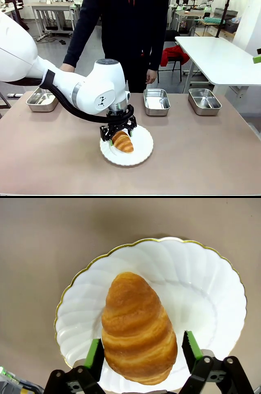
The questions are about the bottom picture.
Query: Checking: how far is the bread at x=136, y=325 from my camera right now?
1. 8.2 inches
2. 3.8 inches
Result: 2
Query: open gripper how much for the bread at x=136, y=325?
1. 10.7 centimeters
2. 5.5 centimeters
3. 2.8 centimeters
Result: 2
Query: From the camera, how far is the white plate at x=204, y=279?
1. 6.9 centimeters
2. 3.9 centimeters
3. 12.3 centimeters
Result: 3
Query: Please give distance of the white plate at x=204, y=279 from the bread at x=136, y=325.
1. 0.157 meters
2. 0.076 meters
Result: 2
